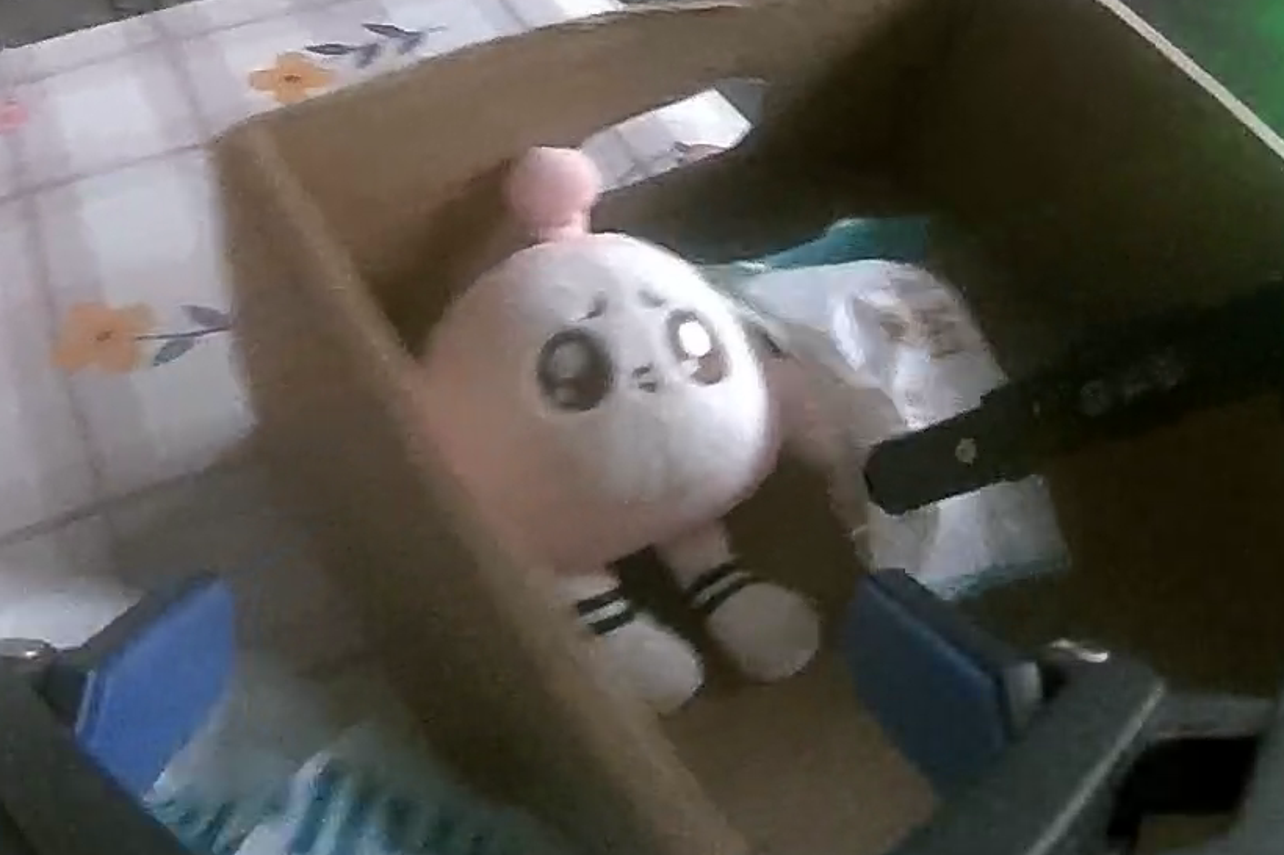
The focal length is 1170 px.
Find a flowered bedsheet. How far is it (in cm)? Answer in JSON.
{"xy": [2, 367], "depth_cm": 34.8}
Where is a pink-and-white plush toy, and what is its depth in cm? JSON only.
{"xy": [594, 387], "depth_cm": 28.4}
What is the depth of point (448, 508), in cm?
20.2
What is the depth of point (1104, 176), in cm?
36.8
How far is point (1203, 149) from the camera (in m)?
0.336
